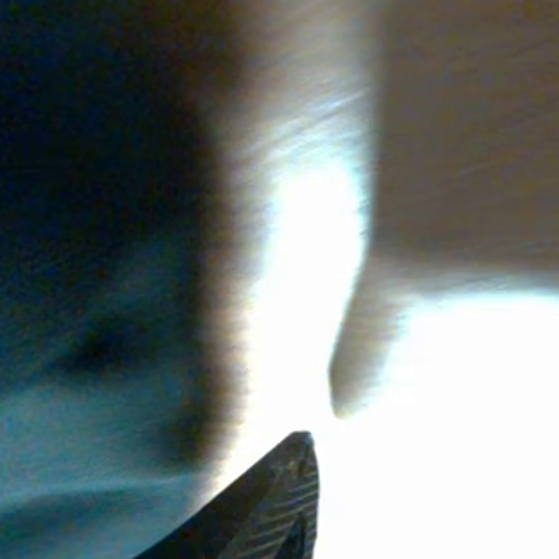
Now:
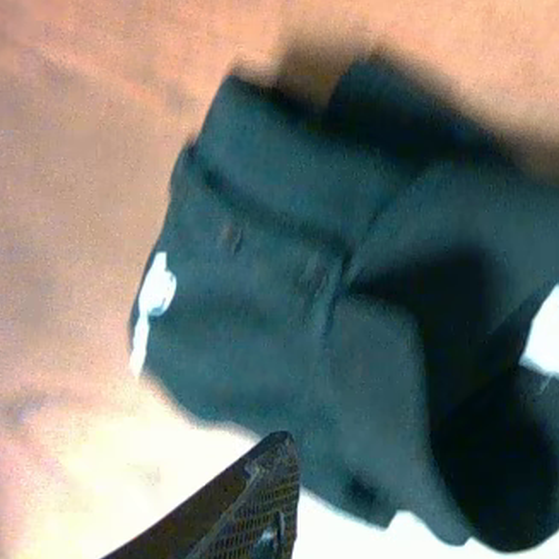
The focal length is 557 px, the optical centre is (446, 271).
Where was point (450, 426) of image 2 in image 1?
out of view
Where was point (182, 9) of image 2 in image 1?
out of view
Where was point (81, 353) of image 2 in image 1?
out of view
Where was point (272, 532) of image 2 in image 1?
on the gripper
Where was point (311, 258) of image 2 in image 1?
out of view
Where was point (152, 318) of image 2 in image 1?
out of view
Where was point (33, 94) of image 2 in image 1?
out of view
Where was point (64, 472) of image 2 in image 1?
out of view
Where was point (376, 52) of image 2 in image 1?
out of view
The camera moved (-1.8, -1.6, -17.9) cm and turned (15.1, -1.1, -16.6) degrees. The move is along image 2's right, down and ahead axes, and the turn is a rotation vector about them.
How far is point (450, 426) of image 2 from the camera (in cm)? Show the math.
In image 1: out of view, so can't triangulate
Depth ≈ 21.4 cm
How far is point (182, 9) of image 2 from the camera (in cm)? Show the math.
In image 1: out of view, so can't triangulate
Depth ≈ 28.6 cm
